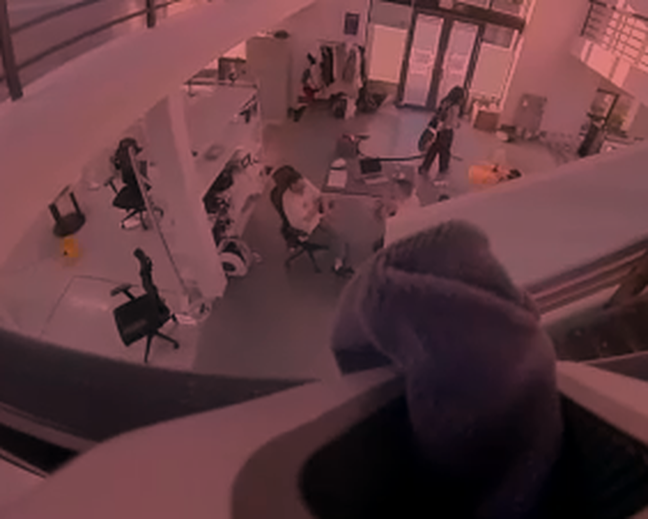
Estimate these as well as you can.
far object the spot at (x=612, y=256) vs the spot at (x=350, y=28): The spot at (x=350, y=28)
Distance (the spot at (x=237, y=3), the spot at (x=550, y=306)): 328 centimeters
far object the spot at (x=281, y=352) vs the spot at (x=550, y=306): The spot at (x=281, y=352)
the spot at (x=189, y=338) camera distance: 316 centimeters
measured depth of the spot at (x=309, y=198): 305 centimeters
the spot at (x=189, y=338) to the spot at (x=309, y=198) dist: 156 centimeters
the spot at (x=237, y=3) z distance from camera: 253 centimeters
